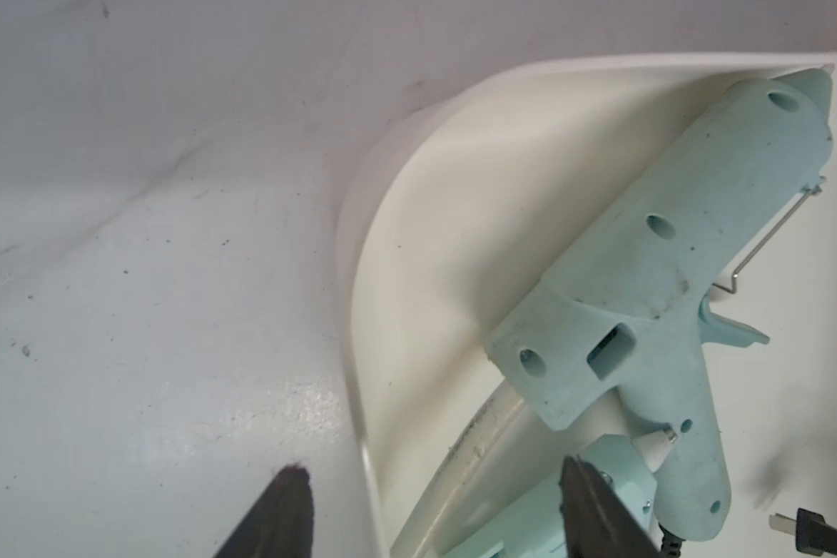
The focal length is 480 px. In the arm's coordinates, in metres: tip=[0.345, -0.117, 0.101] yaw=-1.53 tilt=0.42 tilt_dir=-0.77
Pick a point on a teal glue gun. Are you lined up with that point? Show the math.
Teal glue gun: pixel (613, 322)
Going straight down, the gripper lands at: (349, 318)
Gap right in the image ≈ 0.076 m
Gap up in the image ≈ 0.007 m
Image right, in the arm's axes = (cos(yaw), sin(yaw)) = (cos(-1.53), sin(-1.53)) = (0.041, -0.999)
Image up, in the arm's axes = (-sin(yaw), cos(yaw)) = (0.999, 0.041)
Move = gap right * image right + gap up * image up = 0.076 * (0.041, -0.999) + 0.007 * (0.999, 0.041) = (0.010, -0.076) m
Target = tip + move = (0.345, -0.117) + (0.010, -0.076) = (0.355, -0.193) m
Distance to move = sqrt(0.010^2 + (-0.076)^2) = 0.077 m
Lined up (within 0.02 m)? 0.077 >= 0.02, so no
